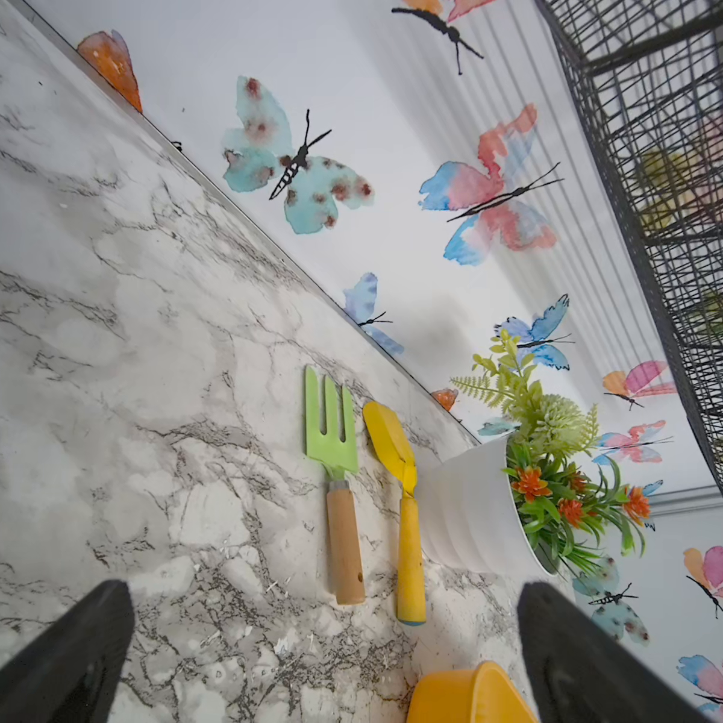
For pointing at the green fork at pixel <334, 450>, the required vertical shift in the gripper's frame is down.
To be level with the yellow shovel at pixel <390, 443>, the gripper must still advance 27.9 centimeters.
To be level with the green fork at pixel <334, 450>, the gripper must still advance 24.1 centimeters.
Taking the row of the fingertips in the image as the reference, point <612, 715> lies below it.
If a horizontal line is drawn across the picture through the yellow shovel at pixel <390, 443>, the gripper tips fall below it.
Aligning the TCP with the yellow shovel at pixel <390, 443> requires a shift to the right.
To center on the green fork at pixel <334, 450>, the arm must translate right.
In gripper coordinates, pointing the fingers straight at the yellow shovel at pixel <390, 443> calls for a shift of 7.1 centimeters to the right and 16.6 centimeters down.
